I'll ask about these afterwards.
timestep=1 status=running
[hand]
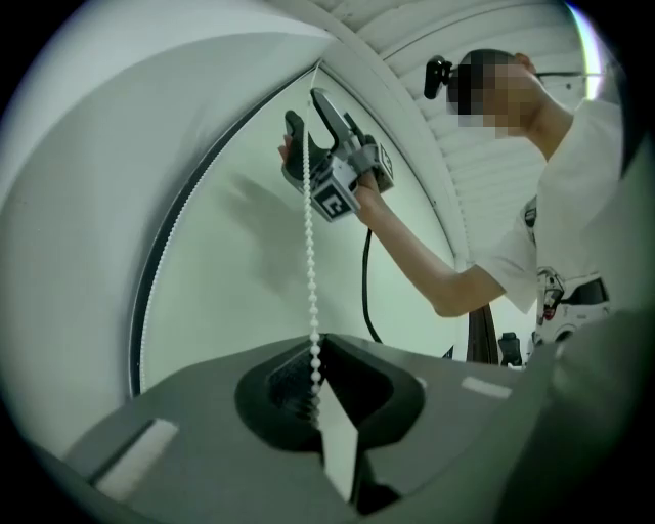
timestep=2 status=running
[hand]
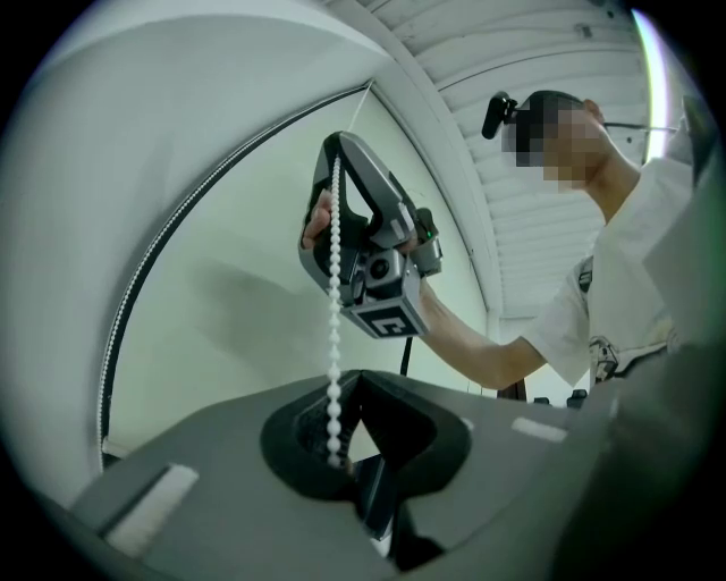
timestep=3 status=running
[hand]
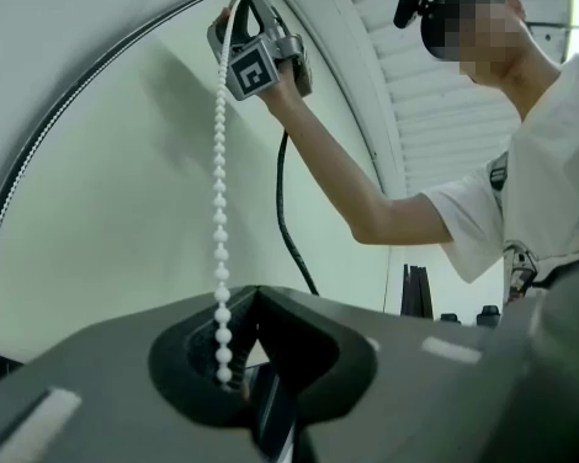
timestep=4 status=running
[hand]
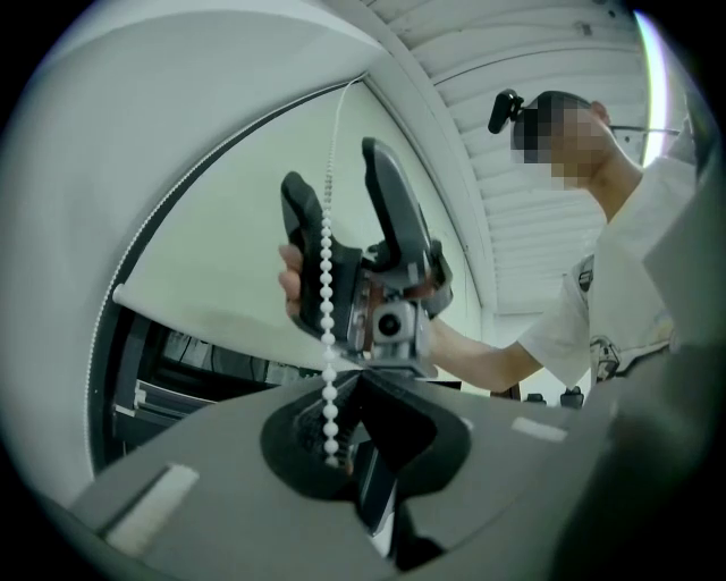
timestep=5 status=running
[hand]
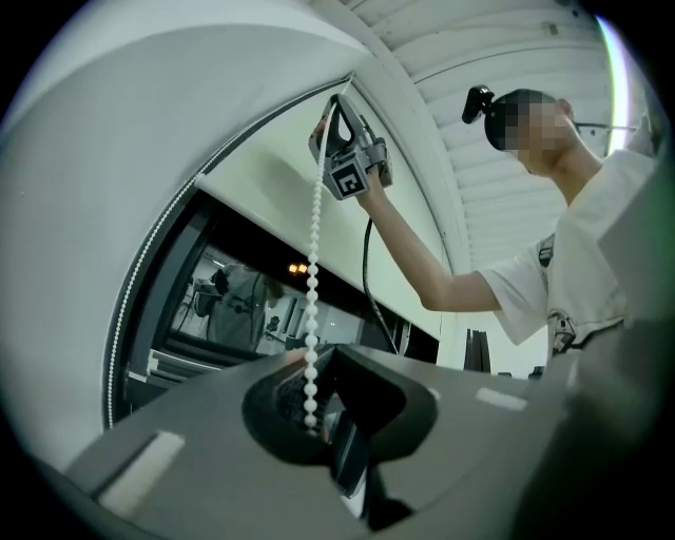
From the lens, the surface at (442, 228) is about 56.8 in away.
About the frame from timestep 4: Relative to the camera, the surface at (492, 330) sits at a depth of 94.4 in.
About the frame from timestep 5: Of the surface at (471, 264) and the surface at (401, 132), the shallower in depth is the surface at (401, 132).
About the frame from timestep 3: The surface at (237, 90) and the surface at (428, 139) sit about 84.6 in from each other.
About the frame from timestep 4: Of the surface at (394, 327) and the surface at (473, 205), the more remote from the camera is the surface at (473, 205).
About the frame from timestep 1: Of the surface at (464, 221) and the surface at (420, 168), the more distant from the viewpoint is the surface at (464, 221).
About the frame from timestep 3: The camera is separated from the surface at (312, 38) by 27.9 in.
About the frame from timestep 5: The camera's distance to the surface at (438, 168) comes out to 39.1 in.
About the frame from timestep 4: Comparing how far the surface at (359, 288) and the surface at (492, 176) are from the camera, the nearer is the surface at (359, 288).
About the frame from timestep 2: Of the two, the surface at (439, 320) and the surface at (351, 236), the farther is the surface at (439, 320).
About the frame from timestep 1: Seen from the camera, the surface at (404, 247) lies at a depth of 9.8 in.
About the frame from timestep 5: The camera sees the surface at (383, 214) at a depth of 11.4 in.
